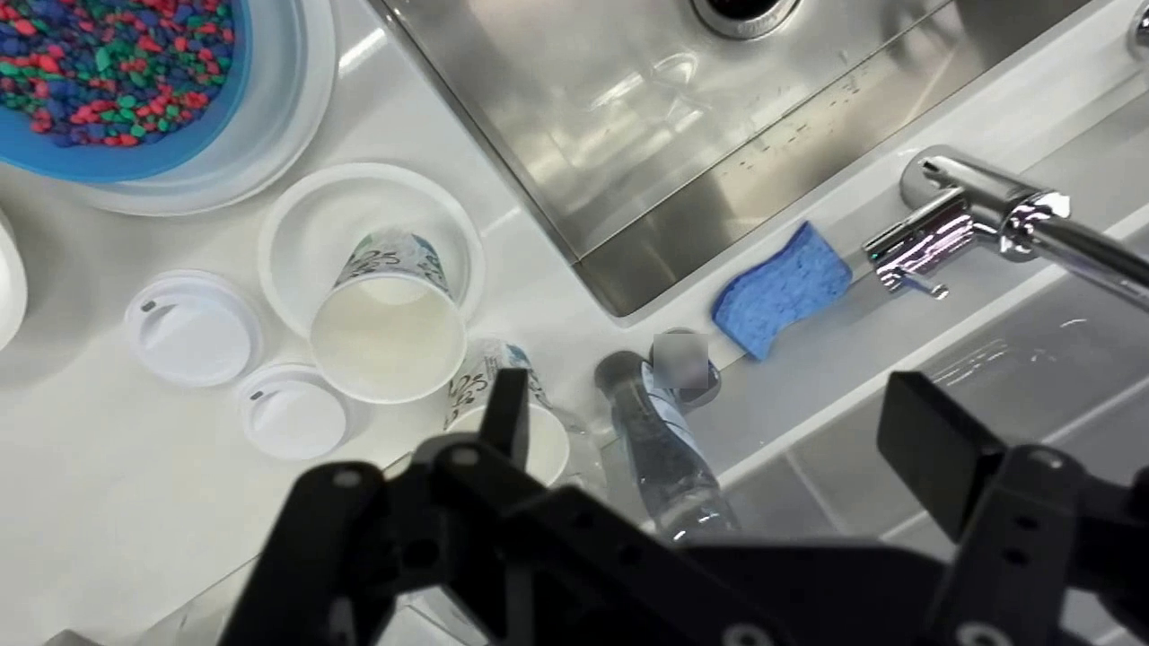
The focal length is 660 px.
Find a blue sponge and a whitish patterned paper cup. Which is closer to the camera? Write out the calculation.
Blue sponge: pixel (800, 281), depth ≈ 54.2 cm
Whitish patterned paper cup: pixel (389, 333), depth ≈ 43.8 cm
Compare the depths: 43.8 < 54.2
Answer: whitish patterned paper cup
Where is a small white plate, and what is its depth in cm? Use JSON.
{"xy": [353, 200], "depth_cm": 45.1}
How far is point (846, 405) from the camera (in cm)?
50.0
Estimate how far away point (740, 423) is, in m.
0.54
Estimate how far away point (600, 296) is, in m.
0.67
